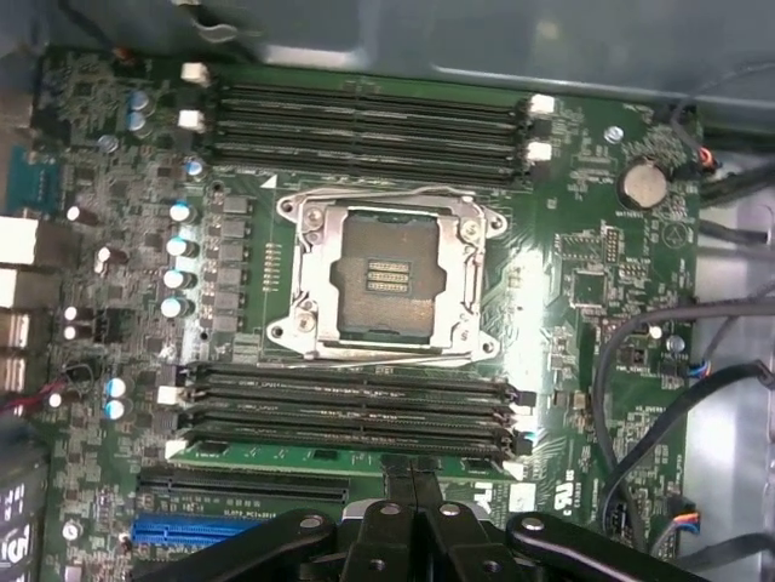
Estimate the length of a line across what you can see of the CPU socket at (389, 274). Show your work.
Physical size ≈ 8.4 cm
Endpoints: (293, 268), (482, 280)
Size in pixels = √((482 − 293)² + (280 − 268)²) = 189 px
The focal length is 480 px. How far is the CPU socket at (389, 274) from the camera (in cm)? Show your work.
Depth = focal length × physical size / size in pixels = 480 × 8.4 / 189 = 21.3 cm
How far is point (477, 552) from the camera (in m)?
0.09
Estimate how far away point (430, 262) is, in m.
0.21
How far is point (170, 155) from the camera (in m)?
0.21
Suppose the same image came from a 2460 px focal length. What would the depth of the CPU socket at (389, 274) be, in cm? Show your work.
Depth = focal length × physical size / size in pixels = 2460 × 8.4 / 189 = 109.3 cm
